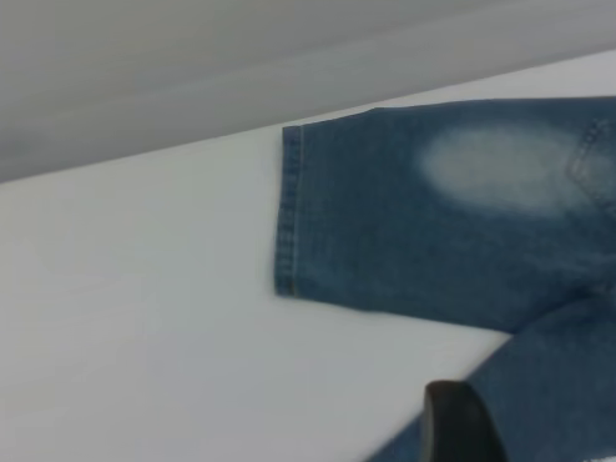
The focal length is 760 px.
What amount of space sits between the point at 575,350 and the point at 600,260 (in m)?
0.085

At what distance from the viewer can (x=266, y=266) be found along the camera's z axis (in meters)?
0.607

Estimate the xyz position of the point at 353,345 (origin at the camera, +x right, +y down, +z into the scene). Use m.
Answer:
(0.033, 0.084, 0.557)

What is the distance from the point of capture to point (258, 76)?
2.440 feet

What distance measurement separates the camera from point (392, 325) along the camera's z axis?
566mm

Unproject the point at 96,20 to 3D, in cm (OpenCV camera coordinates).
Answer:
(-18.0, -17.8, 66.2)

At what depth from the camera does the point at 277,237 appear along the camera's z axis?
623 millimetres

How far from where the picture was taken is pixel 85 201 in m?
0.660

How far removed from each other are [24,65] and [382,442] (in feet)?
1.462

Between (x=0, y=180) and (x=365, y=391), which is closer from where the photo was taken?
(x=365, y=391)

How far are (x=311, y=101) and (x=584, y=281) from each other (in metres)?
0.334

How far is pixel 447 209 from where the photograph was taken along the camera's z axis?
0.621m

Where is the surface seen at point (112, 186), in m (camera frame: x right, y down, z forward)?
(-0.170, -0.039, 0.670)

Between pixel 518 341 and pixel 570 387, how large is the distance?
1.82 inches

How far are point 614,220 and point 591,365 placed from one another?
0.445ft

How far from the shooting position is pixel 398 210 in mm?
626

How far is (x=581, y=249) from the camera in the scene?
22.92 inches

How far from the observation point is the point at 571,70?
72.5cm

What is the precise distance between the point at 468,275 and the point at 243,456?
21.5cm
